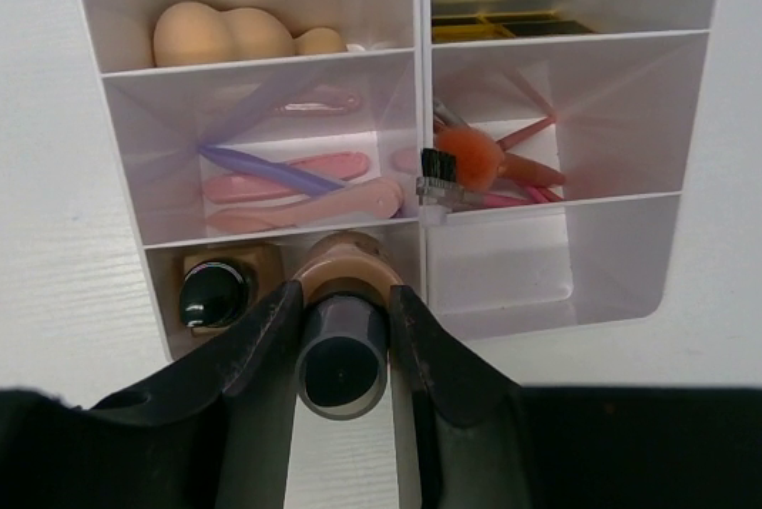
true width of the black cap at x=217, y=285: 2.1 cm
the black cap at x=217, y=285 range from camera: 17.8 cm
